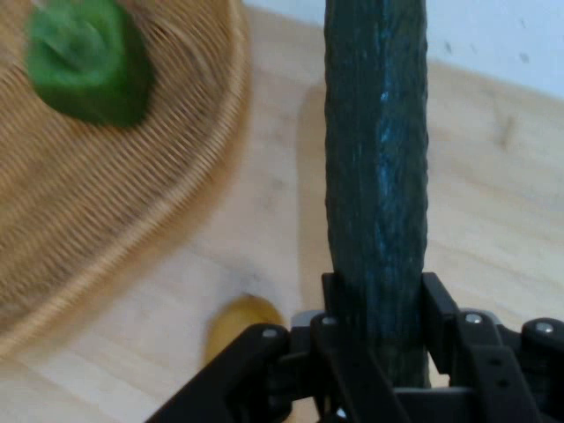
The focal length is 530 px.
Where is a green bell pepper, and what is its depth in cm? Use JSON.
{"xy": [84, 62], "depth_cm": 33.5}
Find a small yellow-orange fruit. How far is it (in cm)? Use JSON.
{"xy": [237, 321], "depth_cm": 31.0}
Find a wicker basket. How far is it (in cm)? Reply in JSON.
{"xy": [107, 211], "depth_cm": 39.1}
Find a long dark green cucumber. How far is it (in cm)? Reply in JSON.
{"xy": [377, 167], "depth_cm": 15.6}
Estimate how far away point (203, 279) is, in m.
0.38
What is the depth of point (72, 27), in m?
0.34
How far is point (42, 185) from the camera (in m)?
0.41
